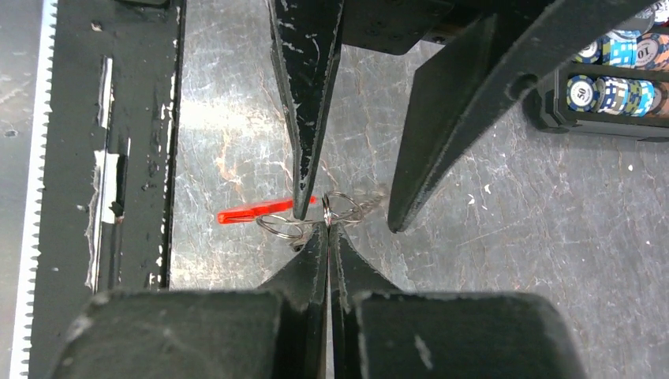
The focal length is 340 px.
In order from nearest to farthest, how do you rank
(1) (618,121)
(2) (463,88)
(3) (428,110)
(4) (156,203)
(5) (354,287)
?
(5) (354,287)
(2) (463,88)
(3) (428,110)
(4) (156,203)
(1) (618,121)

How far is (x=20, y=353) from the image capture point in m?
0.322

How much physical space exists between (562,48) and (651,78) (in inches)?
16.42

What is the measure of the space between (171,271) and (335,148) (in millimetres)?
214

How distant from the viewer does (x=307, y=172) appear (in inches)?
4.95

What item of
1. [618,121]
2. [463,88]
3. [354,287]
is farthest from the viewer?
[618,121]

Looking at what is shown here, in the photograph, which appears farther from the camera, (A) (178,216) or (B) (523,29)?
(A) (178,216)

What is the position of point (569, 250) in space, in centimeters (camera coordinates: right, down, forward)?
(29.0, 7.4, 41.5)

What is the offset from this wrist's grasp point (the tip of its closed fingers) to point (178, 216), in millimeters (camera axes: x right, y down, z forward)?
(-157, 10, 200)

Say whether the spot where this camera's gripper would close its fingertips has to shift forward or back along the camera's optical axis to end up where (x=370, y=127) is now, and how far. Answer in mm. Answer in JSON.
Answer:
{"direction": "forward", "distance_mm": 234}

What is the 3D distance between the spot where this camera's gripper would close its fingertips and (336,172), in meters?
0.229

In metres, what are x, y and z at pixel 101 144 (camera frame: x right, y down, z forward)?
(-0.231, -0.046, 0.337)

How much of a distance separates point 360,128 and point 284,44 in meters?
0.292

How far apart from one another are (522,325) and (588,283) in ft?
1.634

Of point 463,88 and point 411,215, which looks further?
point 411,215

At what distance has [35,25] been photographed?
333mm

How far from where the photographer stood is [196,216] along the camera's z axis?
35.2cm

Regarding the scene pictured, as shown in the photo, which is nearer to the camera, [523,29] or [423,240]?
[523,29]

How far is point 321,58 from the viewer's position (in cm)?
9.7

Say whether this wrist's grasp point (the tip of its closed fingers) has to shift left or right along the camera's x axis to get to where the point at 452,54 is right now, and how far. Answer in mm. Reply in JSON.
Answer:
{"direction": "right", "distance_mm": 44}

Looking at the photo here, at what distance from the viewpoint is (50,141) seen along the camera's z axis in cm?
33.1

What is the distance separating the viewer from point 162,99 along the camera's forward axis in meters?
0.350

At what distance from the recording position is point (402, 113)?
1.277 ft

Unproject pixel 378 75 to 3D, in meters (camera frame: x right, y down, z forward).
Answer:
(0.052, -0.131, 0.387)

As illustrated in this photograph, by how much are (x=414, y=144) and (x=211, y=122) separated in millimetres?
274

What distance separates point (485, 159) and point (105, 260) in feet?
1.399

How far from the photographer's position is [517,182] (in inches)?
16.06
